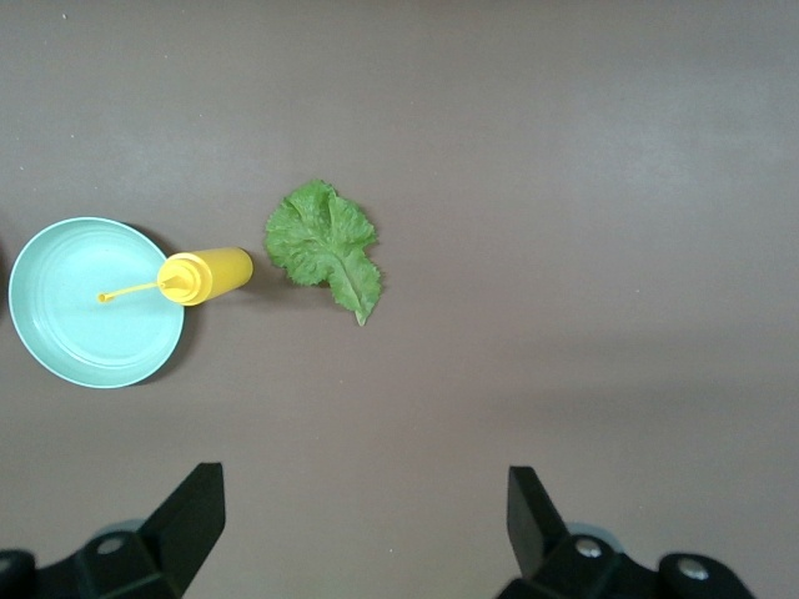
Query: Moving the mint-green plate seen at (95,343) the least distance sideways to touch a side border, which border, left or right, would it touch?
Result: Left
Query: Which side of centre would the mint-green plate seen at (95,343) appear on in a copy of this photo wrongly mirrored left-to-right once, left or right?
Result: Right
